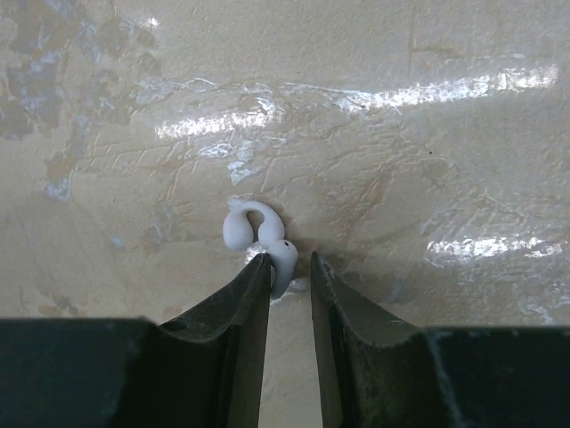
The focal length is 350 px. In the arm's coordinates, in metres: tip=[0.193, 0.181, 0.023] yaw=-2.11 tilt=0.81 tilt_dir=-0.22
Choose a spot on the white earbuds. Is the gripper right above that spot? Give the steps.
White earbuds: pixel (266, 234)
Spot straight below the gripper: (293, 258)
Gap right in the image: about -0.013 m
Gap up in the image: about 0.010 m
Image right, in the arm's axes = (cos(yaw), sin(yaw)) = (cos(-2.11), sin(-2.11)) = (-0.513, -0.858)
Image up, in the arm's axes = (-sin(yaw), cos(yaw)) = (0.858, -0.513)
Move = gap right * image right + gap up * image up = -0.013 * (-0.513, -0.858) + 0.010 * (0.858, -0.513) = (0.015, 0.006) m
Goal = tip + move = (0.193, 0.181) + (0.015, 0.006) = (0.208, 0.187) m
Distance to move = sqrt(0.015^2 + 0.006^2) = 0.016 m
Lined up (within 0.02 m)? 0.016 < 0.02, so yes
